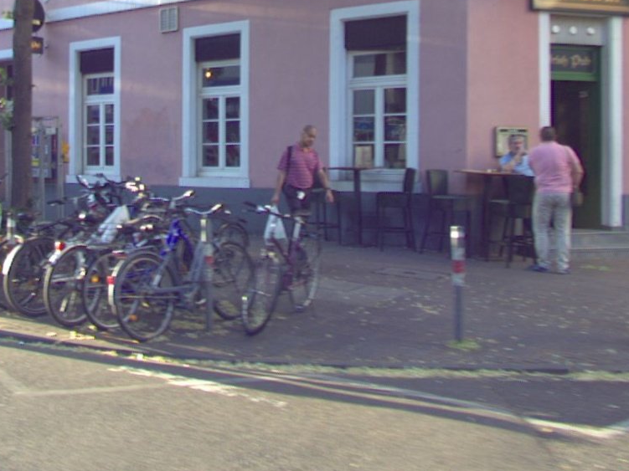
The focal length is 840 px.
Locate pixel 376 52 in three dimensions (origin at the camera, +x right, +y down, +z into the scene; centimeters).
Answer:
(93, -275, 1307)

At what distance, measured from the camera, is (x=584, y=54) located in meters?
13.3

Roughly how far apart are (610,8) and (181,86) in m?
6.87

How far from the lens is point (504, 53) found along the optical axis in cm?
1239

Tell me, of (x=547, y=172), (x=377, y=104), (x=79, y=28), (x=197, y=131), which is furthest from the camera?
(x=79, y=28)

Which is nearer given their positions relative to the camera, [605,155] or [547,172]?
[547,172]

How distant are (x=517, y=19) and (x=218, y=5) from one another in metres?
4.90

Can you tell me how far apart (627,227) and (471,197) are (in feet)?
8.81

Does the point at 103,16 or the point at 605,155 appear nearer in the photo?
the point at 605,155

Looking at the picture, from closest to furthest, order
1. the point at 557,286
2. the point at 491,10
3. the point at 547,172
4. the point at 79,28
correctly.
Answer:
1. the point at 557,286
2. the point at 547,172
3. the point at 491,10
4. the point at 79,28

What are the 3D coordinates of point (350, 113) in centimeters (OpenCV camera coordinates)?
(54, -187, 1335)

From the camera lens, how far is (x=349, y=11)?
42.6 ft

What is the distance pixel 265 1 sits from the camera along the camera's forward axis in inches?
539

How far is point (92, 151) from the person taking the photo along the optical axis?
662 inches

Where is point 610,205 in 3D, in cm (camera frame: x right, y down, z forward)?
(426, -49, 1344)

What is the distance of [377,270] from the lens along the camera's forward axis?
10.8m

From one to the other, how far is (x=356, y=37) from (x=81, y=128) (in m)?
6.32

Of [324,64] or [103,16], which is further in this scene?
[103,16]

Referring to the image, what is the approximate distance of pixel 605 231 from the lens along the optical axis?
13.5 metres

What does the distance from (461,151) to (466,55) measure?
4.31ft

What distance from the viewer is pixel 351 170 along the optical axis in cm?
1338

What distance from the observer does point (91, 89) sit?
16.6 metres

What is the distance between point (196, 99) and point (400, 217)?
4.41 metres
